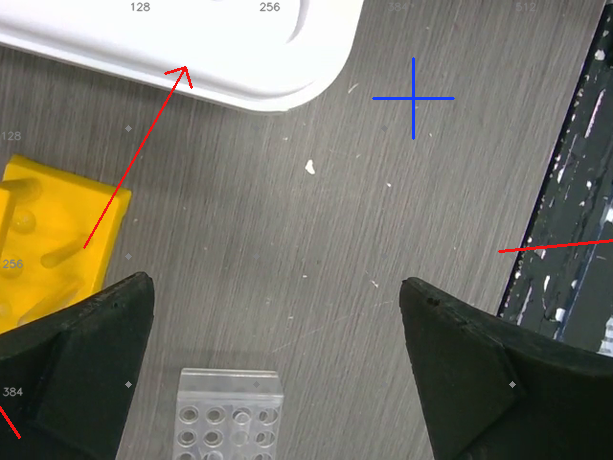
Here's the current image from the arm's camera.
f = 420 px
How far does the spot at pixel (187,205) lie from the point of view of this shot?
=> About 29.3 cm
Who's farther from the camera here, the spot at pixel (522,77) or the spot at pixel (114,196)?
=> The spot at pixel (522,77)
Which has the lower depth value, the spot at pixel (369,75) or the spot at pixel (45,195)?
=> The spot at pixel (45,195)
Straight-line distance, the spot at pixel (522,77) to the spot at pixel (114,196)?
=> About 31.7 cm
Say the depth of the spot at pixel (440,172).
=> About 32.9 cm
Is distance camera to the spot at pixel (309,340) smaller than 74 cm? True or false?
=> True
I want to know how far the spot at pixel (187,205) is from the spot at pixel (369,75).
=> About 16.2 cm
